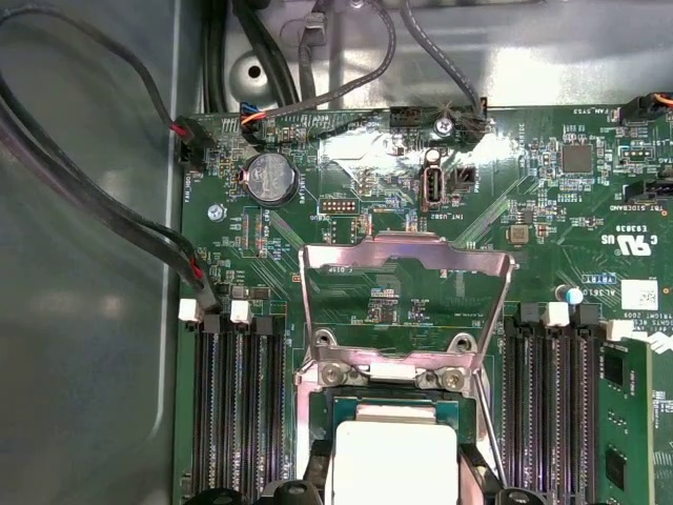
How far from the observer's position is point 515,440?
16.7 cm

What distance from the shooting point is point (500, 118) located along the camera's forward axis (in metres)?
0.167

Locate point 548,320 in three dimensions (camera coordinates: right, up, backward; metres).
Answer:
(0.080, -0.023, -0.158)

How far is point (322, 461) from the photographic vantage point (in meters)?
0.144

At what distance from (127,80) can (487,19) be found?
149mm

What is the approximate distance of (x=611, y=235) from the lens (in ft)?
0.545

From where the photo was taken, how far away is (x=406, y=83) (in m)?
0.177

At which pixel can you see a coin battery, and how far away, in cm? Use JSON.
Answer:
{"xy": [271, 179], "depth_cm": 16.2}

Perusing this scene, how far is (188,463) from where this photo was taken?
167 millimetres

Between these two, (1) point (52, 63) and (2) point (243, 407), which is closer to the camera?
(1) point (52, 63)

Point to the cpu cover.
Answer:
(405,254)

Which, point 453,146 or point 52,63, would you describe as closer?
point 52,63

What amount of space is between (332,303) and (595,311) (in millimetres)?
101

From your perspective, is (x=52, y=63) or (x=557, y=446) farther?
(x=557, y=446)

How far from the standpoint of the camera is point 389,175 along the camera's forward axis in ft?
0.550

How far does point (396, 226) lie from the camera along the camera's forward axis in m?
0.168

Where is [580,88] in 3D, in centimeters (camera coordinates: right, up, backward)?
(10.1, 7.1, -17.2)

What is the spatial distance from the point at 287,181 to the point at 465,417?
0.117 metres

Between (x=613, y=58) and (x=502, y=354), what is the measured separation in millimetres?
132
